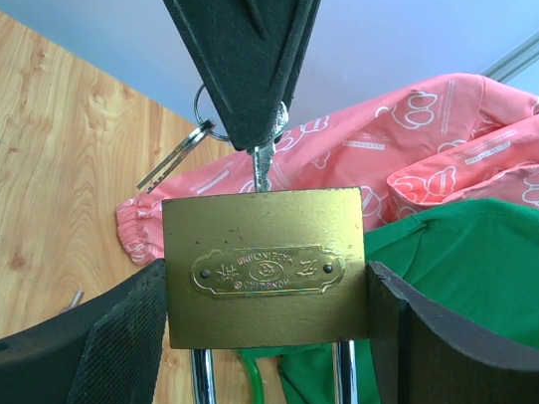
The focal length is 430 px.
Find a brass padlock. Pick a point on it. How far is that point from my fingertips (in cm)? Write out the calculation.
Where the fingertips would meet: pixel (270, 272), depth ≈ 14.9 cm
Brass padlock: pixel (266, 248), depth ≈ 13.7 cm
Ahead = object depth - fingertip depth = 13.7 - 14.9 = -1.2 cm
Right of the fingertips ≈ -0.1 cm
Down from the fingertips ≈ -0.9 cm
Distance = sqrt(ahead^2 + right^2 + down^2) = sqrt((-1.2)^2 + (-0.1)^2 + (-0.9)^2) = 1.5 cm
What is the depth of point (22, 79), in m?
0.498
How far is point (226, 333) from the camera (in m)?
0.138
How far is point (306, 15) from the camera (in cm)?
13.3
